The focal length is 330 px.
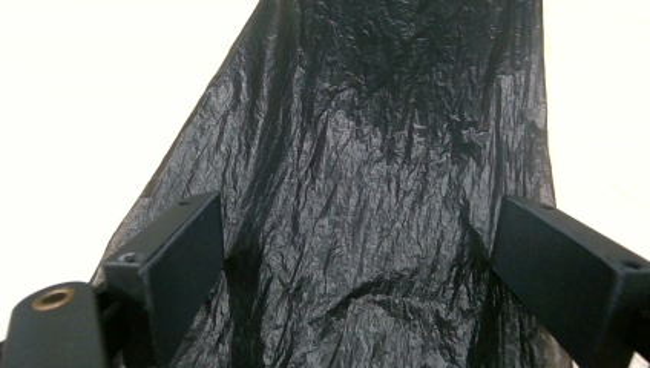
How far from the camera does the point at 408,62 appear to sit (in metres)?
0.13

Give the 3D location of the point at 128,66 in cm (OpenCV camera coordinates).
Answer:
(-8.4, -5.0, 14.2)

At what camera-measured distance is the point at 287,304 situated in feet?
0.28

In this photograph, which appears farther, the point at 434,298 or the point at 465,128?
the point at 465,128

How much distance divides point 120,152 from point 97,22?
8.2cm

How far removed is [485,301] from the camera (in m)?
0.08

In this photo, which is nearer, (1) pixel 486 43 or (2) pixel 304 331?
(2) pixel 304 331

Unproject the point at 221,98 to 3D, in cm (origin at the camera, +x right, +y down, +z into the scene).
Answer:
(-3.6, -3.0, 11.6)

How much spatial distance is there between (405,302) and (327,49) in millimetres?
99

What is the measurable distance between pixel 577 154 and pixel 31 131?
7.94 inches

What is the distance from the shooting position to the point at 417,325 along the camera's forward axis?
0.270 feet

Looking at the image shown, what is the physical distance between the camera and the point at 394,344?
81 mm

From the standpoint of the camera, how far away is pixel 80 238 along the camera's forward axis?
104mm

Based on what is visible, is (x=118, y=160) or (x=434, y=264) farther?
(x=118, y=160)

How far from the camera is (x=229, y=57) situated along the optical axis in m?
0.13

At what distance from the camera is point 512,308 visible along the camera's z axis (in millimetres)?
83

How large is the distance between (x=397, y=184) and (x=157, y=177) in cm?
7.3

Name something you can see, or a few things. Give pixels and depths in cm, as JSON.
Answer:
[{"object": "wrinkled bag", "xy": [368, 190], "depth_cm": 9.8}]
